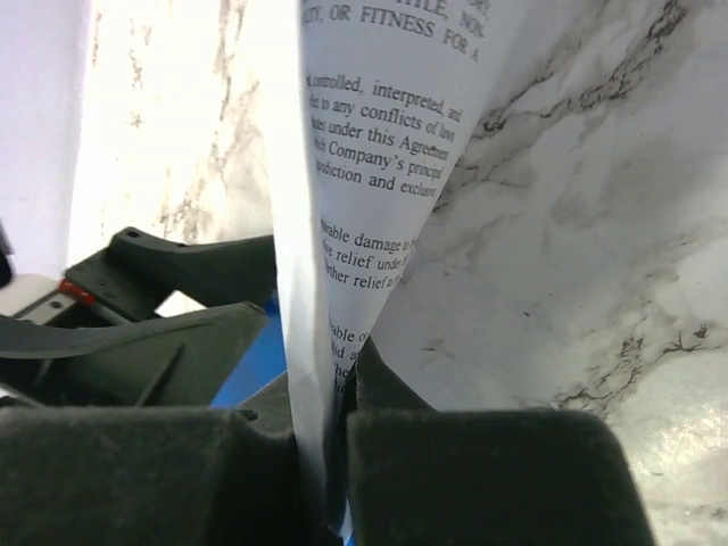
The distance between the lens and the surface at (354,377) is 9.7 cm.
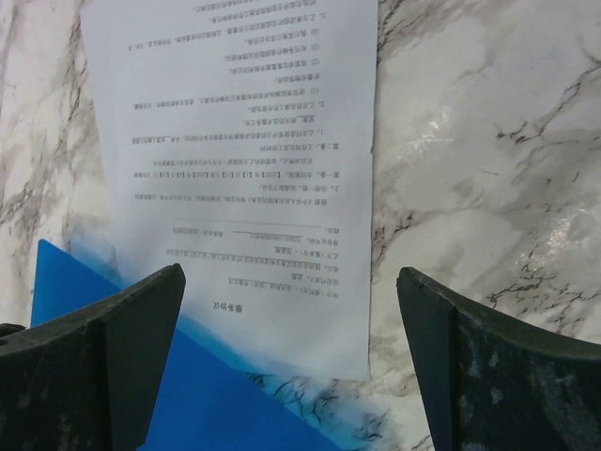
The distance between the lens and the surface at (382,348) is 23.9 cm.
